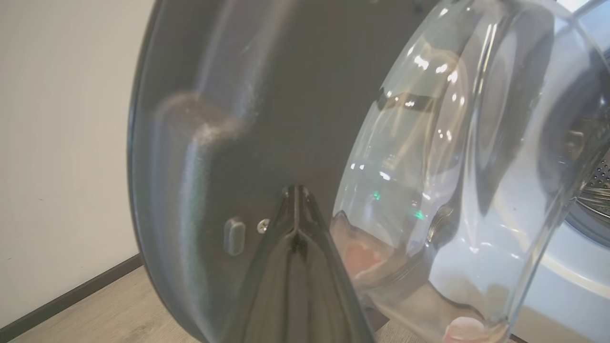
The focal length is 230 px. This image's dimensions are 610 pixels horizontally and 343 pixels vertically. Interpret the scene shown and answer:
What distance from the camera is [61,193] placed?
537 mm

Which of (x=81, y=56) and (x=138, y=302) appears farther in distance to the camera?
(x=138, y=302)

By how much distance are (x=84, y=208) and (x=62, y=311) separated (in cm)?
29.9

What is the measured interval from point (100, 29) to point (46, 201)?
0.413m

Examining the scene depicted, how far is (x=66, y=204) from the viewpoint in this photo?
55.0 centimetres

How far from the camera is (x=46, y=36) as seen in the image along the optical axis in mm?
391

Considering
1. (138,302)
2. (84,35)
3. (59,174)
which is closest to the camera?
(84,35)

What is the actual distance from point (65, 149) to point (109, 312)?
0.430 metres

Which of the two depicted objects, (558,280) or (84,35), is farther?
(84,35)

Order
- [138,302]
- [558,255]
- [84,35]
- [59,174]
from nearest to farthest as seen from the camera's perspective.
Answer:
[558,255]
[84,35]
[59,174]
[138,302]

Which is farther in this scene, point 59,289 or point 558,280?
point 59,289

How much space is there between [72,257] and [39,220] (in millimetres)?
134

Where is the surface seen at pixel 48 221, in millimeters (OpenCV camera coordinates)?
(-614, 138, 537)

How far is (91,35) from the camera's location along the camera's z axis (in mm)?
450

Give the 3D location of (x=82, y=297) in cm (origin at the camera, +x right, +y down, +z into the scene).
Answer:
(-61.5, 37.3, 62.0)

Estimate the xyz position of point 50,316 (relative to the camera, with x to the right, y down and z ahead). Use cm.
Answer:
(-67.7, 40.8, 58.0)

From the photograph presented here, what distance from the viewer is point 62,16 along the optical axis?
41.1 cm

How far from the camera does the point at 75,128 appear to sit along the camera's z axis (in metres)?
0.495

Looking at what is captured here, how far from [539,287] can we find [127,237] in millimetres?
995

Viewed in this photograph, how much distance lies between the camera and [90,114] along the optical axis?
50.4cm

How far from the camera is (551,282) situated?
1.263 ft

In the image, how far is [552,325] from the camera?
40.9 centimetres

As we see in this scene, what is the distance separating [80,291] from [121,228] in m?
0.197
